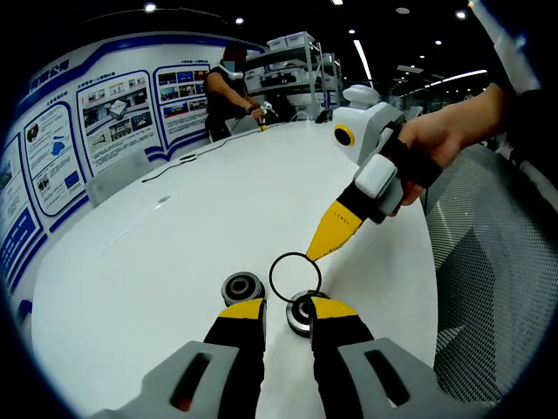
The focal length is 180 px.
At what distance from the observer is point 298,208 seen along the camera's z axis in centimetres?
31.6

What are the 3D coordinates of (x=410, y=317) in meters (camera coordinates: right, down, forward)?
(0.122, 0.100, 0.128)

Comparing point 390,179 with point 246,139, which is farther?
point 246,139

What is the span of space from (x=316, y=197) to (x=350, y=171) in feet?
0.52

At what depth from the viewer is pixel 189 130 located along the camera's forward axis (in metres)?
2.11

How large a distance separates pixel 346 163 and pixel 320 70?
2689 millimetres

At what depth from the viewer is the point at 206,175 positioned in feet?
1.79

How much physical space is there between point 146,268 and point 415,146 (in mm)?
388

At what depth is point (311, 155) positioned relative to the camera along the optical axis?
1.872ft

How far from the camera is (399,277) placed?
17.0 cm

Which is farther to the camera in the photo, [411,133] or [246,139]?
[246,139]

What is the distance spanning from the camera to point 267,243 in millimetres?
249

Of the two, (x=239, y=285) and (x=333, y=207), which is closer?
(x=333, y=207)

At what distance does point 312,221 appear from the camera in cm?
28.1

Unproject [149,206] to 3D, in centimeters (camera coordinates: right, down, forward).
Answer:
(-38.4, -2.2, 42.5)

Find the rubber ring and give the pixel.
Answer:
(270, 275)

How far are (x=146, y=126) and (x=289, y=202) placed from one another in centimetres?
223.6

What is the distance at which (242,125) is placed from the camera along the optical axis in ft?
4.77
